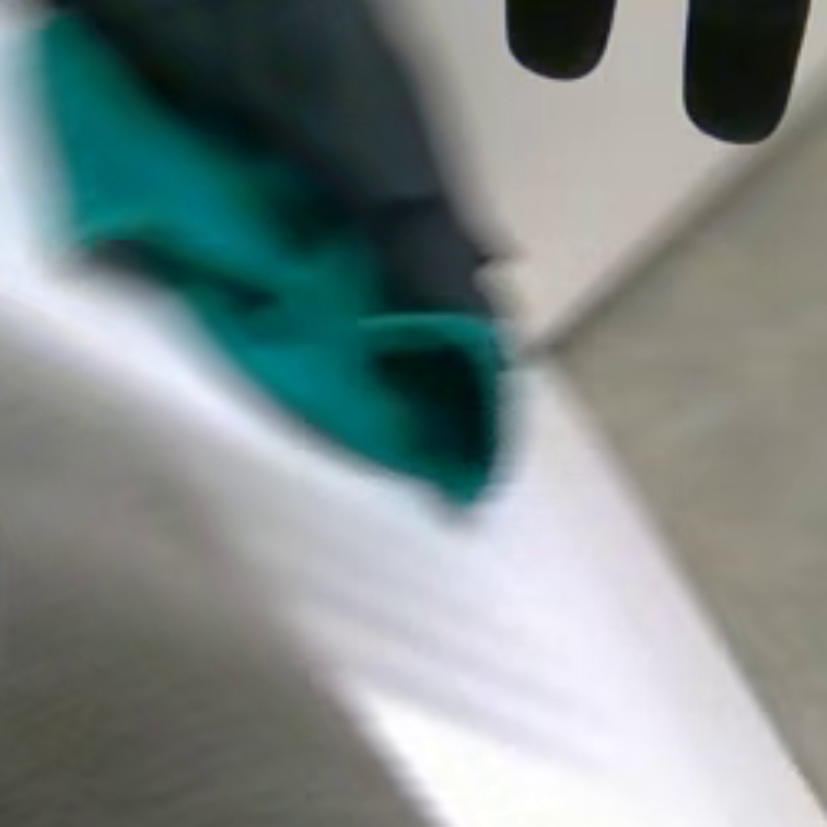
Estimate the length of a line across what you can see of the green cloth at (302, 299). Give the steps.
Real size ≈ 21.3 cm
Edge pixels: (48, 101), (498, 452)
Apparent size = sqrt((498 - 48)^2 + (452 - 101)^2) = 571 px
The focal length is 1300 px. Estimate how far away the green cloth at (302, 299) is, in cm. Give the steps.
Depth = focal length * real size / apparent size = 1300 * 21.3 / 571 = 48.5 cm
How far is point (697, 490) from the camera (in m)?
0.866
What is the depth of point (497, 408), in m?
0.515
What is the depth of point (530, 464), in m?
0.723
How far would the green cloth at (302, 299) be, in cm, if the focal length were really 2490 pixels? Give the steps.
Depth = focal length * real size / apparent size = 2490 * 21.3 / 571 = 92.9 cm
